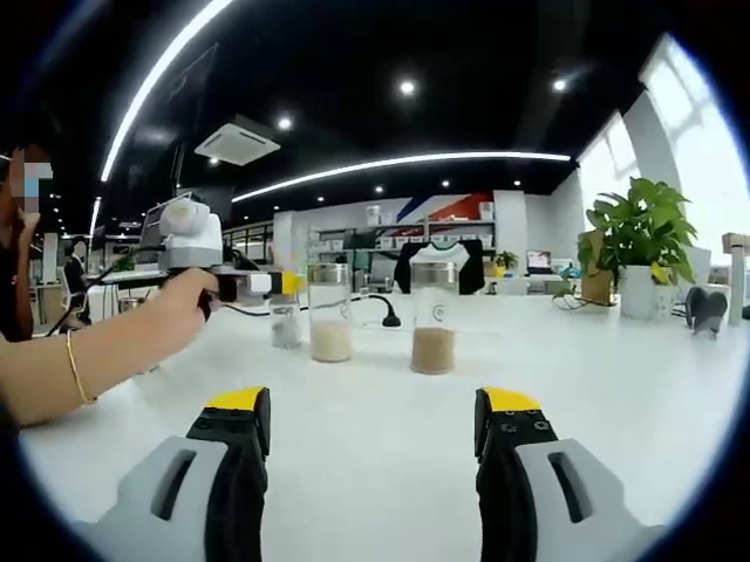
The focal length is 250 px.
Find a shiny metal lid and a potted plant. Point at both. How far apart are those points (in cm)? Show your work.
Shiny metal lid: pixel (321, 274), depth ≈ 28.9 cm
Potted plant: pixel (506, 260), depth ≈ 278.4 cm
Gap across the image ≈ 178.1 cm
Depth gap = 278.4 − 28.9 = 249.5 cm
Distance = √(gap across the image² + depth gap²) = √(178.1² + 249.5²) = 306.5 cm
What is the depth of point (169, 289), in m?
0.174
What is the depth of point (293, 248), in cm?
541.3
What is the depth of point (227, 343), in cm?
34.6
